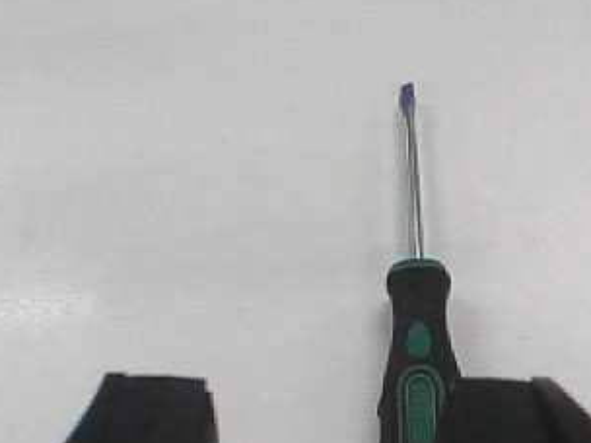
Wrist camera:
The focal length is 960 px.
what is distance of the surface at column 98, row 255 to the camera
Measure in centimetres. about 42.3 centimetres
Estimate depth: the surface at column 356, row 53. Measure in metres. about 0.470 metres
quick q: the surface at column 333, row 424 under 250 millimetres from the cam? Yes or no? no
